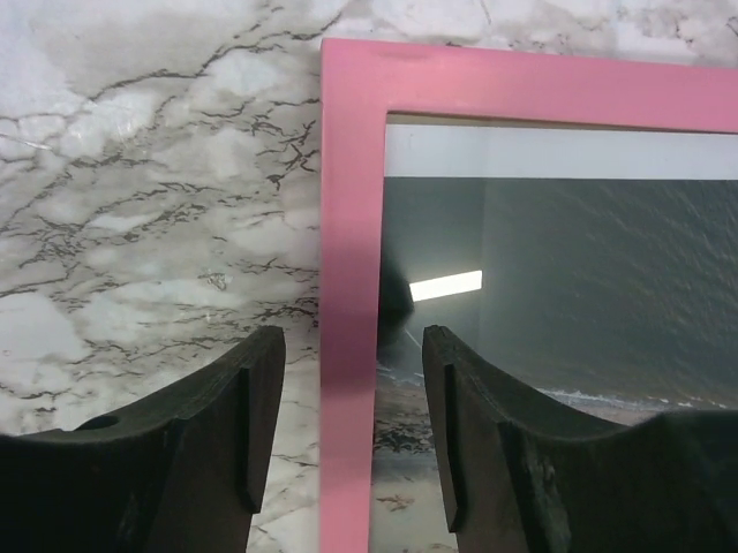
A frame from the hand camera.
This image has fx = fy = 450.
[INFO] the point at column 32, row 82 depth (from camera): 14.0 cm.
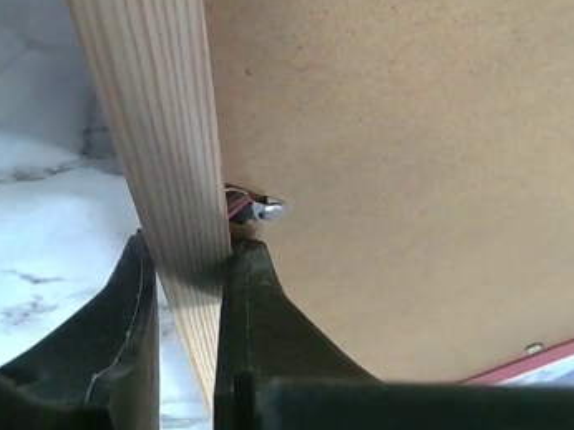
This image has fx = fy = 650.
[INFO] the point at column 90, row 206 depth (from camera): 15.9 cm.
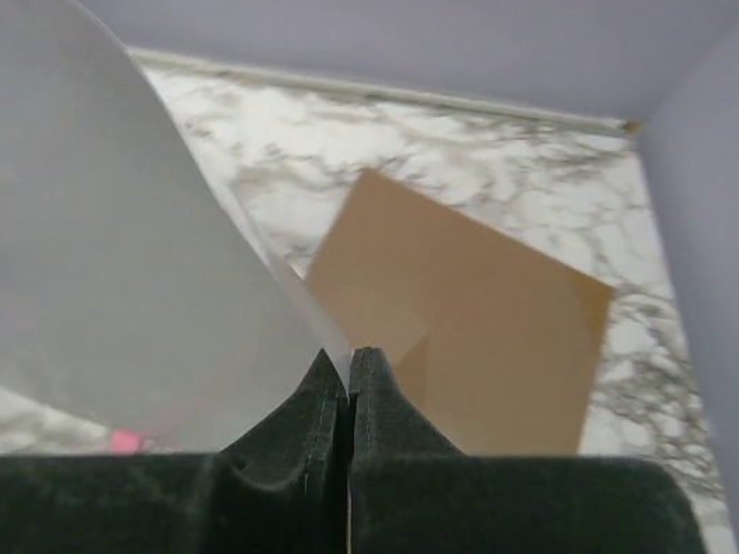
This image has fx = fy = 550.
[INFO] the point at column 105, row 501 depth (from camera): 3.2 cm.
